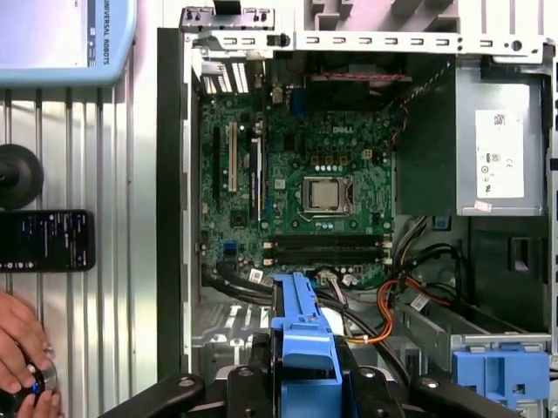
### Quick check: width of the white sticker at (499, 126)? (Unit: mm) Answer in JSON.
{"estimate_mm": 41}

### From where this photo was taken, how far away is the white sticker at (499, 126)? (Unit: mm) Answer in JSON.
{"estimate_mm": 303}

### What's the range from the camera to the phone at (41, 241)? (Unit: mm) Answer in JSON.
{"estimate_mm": 434}

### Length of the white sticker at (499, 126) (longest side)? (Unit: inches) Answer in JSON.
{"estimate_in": 3}

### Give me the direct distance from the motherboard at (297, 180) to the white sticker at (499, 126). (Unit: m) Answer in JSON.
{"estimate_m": 0.22}

